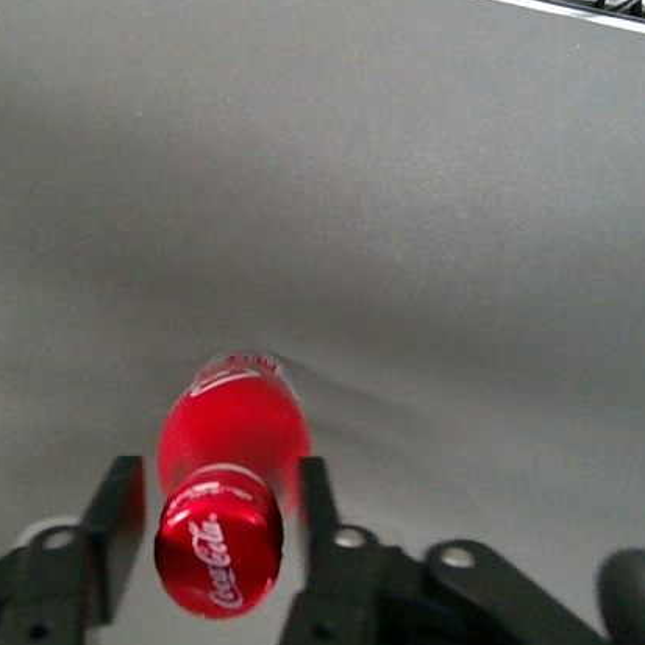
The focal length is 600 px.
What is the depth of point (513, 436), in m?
0.307
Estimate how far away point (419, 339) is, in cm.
30.8
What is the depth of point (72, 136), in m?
0.310
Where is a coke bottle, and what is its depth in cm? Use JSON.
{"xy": [233, 441], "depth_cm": 16.6}
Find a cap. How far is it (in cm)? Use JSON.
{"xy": [219, 539], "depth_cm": 12.3}
